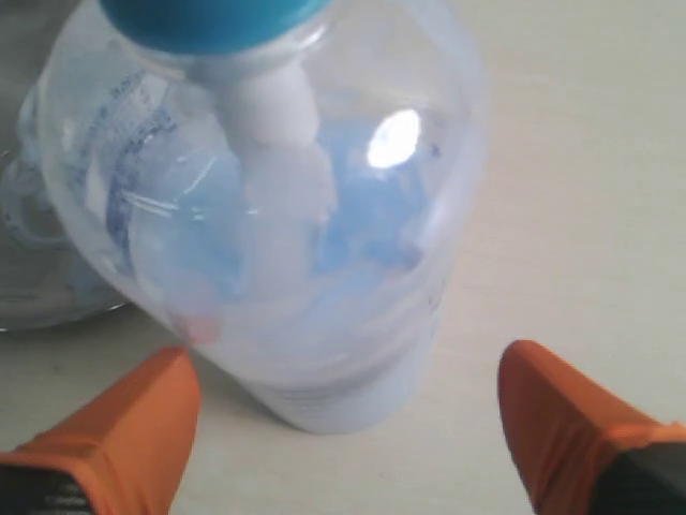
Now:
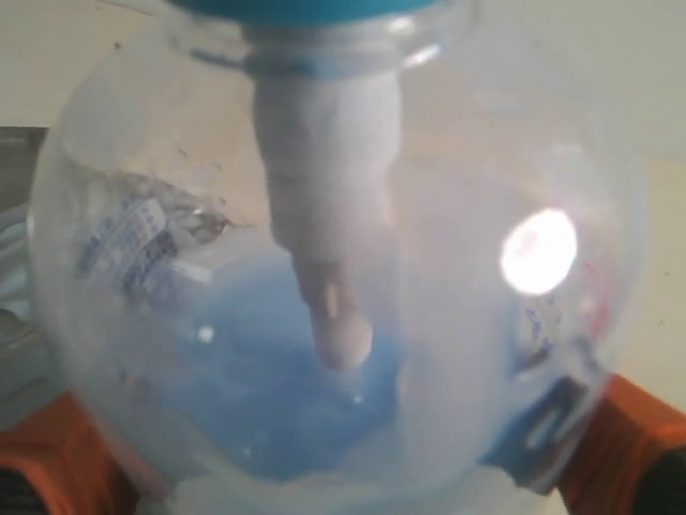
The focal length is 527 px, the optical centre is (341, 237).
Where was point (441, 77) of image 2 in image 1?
out of view
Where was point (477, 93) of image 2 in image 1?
out of view
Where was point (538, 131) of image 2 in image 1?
out of view
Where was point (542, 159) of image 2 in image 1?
out of view
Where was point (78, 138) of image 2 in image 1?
out of view
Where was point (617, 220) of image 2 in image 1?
out of view
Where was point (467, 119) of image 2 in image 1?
out of view
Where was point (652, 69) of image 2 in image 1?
out of view
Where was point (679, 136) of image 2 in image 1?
out of view
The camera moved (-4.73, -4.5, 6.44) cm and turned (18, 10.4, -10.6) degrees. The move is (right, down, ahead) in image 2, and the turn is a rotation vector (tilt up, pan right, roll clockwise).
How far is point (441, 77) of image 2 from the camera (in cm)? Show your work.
In image 1: out of view, so can't triangulate
Estimated depth ≈ 38.3 cm
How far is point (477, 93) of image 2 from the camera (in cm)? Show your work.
In image 1: out of view, so can't triangulate
Estimated depth ≈ 38.7 cm
